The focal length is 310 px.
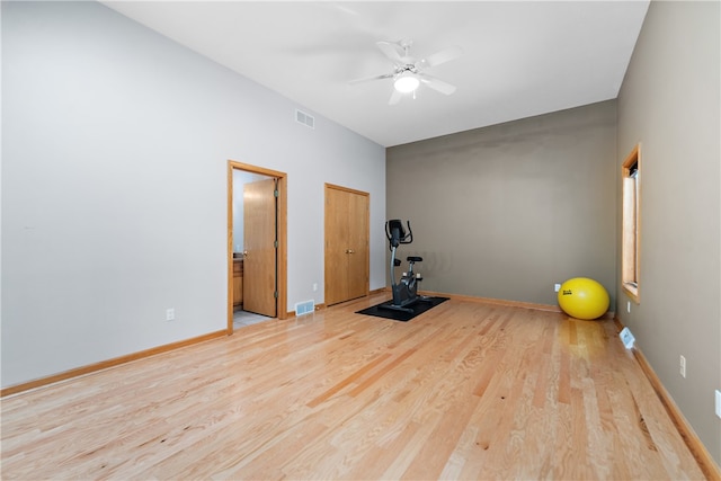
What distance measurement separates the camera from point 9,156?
7.56 ft

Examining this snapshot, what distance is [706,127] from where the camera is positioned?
5.55ft

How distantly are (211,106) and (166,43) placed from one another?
0.68 meters

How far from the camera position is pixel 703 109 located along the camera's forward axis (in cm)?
174

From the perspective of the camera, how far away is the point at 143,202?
118 inches

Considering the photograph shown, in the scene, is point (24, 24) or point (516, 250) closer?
point (24, 24)

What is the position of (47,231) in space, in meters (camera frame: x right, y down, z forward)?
(-2.52, -0.07, 2.47)

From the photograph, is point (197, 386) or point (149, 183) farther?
point (149, 183)

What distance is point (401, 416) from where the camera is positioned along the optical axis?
2.04 meters

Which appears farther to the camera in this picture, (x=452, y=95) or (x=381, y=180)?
(x=381, y=180)

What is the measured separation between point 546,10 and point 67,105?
4.26 metres

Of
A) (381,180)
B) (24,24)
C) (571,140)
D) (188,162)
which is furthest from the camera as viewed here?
(381,180)

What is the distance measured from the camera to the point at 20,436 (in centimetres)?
184

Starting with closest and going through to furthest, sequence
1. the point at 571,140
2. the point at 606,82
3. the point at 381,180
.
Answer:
the point at 606,82
the point at 571,140
the point at 381,180

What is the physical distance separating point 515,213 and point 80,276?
5847 mm

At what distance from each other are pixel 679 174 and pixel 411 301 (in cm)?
380

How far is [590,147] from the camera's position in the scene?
4758mm

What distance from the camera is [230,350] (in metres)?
3.24

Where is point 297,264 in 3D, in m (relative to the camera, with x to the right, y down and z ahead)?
(-0.98, 0.37, 4.79)

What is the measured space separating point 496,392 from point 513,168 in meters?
4.21

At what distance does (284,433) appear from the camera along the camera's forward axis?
6.11 ft

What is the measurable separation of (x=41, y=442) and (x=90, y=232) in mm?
1612

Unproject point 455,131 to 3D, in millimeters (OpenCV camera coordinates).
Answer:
(1832, -2103, 5898)
